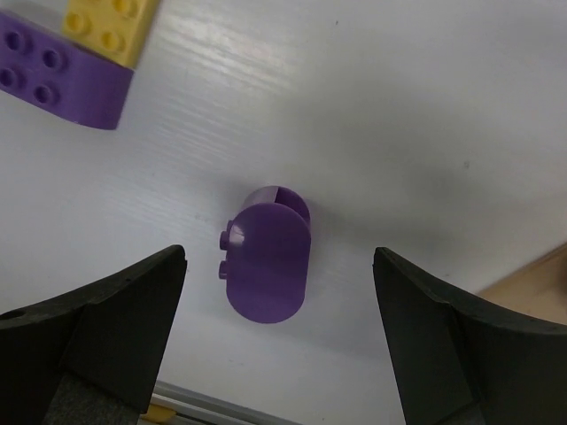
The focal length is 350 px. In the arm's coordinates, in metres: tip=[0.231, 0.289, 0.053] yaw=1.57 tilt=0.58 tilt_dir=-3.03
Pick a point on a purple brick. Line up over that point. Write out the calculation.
Purple brick: at (46, 71)
Where the gripper would land: (278, 251)
Error right in the picture ≈ -0.104 m
Error up in the picture ≈ 0.076 m
Picture right, in the arm's axes = (cos(yaw), sin(yaw)) = (cos(1.57), sin(1.57)) = (0.001, 1.000)
Picture up, in the arm's axes = (-sin(yaw), cos(yaw)) = (-1.000, 0.001)
Move = error right · picture right + error up · picture up = -0.104 · (0.001, 1.000) + 0.076 · (-1.000, 0.001) = (-0.076, -0.104) m
Target = tip + move = (0.231, 0.289) + (-0.076, -0.104) = (0.155, 0.185) m
Length of the move = √((-0.076)² + (-0.104)²) = 0.129 m
Lined up to begin with (within 0.02 m)? 0.129 ≥ 0.02, so no
